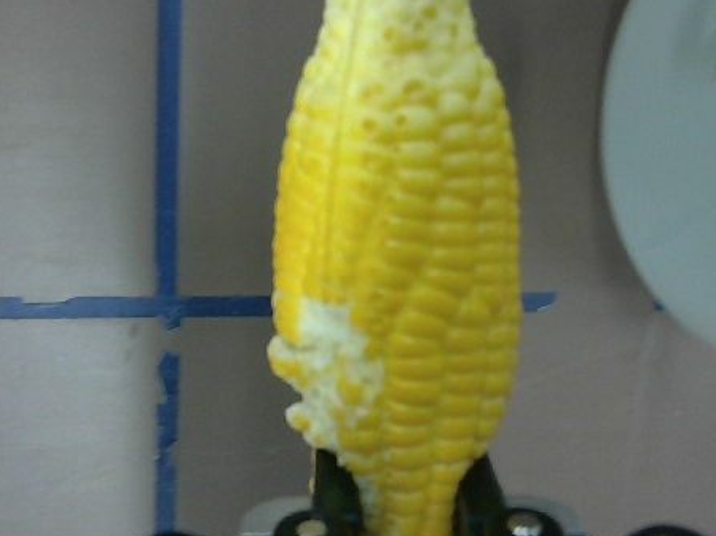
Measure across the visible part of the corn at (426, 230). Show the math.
Real size ≈ 4.3 cm
Edge pixels: (277, 222), (517, 235)
Size in pixels = √((517 − 277)² + (235 − 222)²) = 240 px
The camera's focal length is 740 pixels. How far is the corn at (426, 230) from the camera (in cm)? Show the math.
Depth = focal length × real size ÷ size in pixels = 740 × 4.3 ÷ 240 = 13.3 cm
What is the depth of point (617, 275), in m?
0.362
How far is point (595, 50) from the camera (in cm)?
33.7
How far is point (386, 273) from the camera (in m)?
0.125
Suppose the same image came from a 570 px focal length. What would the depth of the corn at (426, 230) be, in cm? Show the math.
Depth = focal length × real size ÷ size in pixels = 570 × 4.3 ÷ 240 = 10.2 cm
